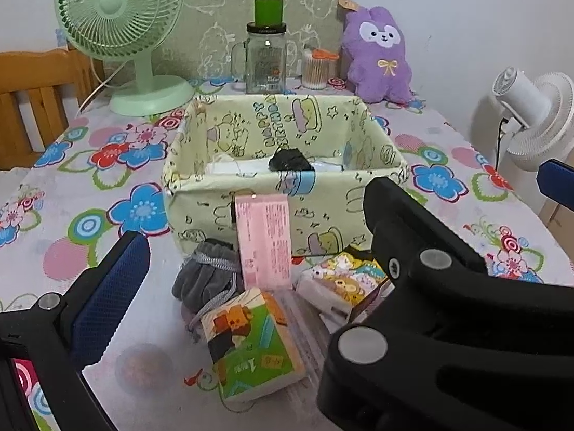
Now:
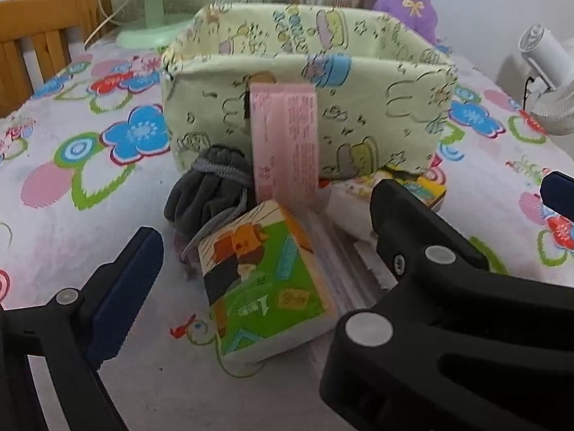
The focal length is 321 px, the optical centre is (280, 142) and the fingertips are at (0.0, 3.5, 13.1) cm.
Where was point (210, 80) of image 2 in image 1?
[203, 194]
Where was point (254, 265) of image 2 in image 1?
[244, 337]
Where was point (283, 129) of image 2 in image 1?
[263, 230]
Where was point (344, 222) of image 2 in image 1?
[312, 300]
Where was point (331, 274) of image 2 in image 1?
[301, 340]
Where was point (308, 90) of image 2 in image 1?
[281, 199]
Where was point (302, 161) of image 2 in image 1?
[278, 253]
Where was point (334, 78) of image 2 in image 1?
[302, 189]
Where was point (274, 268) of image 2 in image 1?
[258, 339]
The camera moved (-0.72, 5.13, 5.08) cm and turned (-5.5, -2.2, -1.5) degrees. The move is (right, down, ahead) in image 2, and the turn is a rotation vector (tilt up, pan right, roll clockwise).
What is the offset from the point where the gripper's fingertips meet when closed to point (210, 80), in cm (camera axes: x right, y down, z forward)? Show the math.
Match in image 1: (203, 194)
Lens distortion: small
With the camera's turn undone = (203, 194) rotated by (5.5, 2.2, 1.5) degrees = (216, 161)
Disparity in y = 161 - 80 = 81 px
Pixels from centre = 161 - 142 = 19 px
Depth = (focal length * move down - pixels from centre * move ahead) / disparity = (321 * 5.13 - 19 * 5.08) / 81 = (1646.73 - 96.52) / 81 = 1550.21 / 81 = 19.1 cm
Right of the camera: about -4.3 cm
Down from the camera: about -3.8 cm
From the fingertips = (right, down, depth) - fingertips = (-4.3, -3.8, 19.1) - (0.0, 3.5, 13.1) = (-4.3, -7.3, 6.0) cm
Between the fingers? no
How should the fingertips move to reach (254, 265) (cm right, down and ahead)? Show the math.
Match in image 1: (244, 337)
Lens distortion: too large to triangulate
Depth by eye: about 14.1 cm
Right of the camera: about -1.2 cm
Down from the camera: about 5.7 cm
From the fingertips = (right, down, depth) - fingertips = (-1.2, 5.7, 14.1) - (0.0, 3.5, 13.1) = (-1.2, 2.2, 1.0) cm
Between the fingers? no
